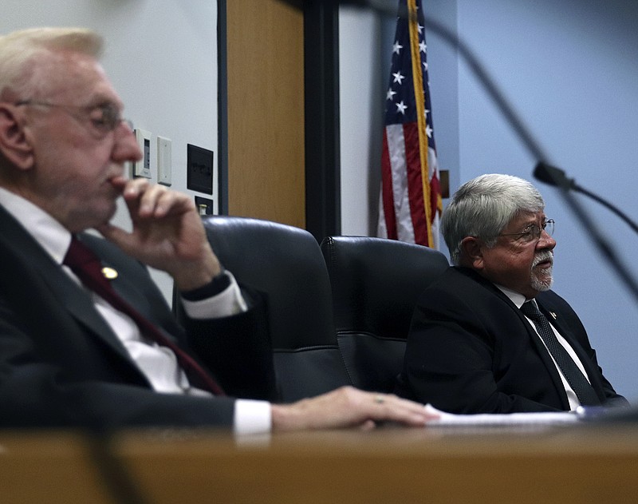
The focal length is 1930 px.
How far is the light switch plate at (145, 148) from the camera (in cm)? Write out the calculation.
Edge pixels: (140, 129), (140, 177)
True size ≈ 8.9 cm
Apparent size = 177 - 129 = 48 px
Distance from the camera = focal length × true size / apparent size = 1930 × 8.9 / 48 = 357.9 cm
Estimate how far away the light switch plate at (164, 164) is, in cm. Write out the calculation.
Edge pixels: (163, 137), (163, 185)
True size ≈ 8.9 cm
Apparent size = 185 - 137 = 48 px
Distance from the camera = focal length × true size / apparent size = 1930 × 8.9 / 48 = 357.9 cm
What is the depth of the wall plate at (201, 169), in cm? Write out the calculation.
Edge pixels: (200, 147), (200, 193)
True size ≈ 9.9 cm
Apparent size = 193 - 147 = 46 px
Distance from the camera = focal length × true size / apparent size = 1930 × 9.9 / 46 = 415.4 cm
